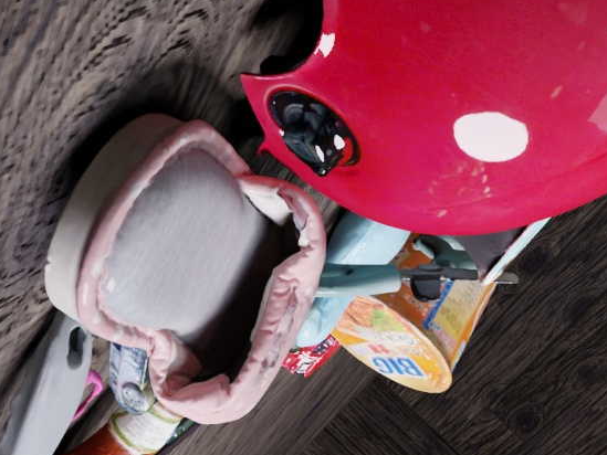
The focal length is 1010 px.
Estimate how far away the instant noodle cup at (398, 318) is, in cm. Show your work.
Edges: (427, 253), (367, 367)
Physical size ≈ 11.4 cm
Size in pixels = √((427 − 367)² + (367 − 253)²) = 129 px
Distance from the camera = focal length × physical size ÷ size in pixels = 1010 × 11.4 ÷ 129 = 89.3 cm
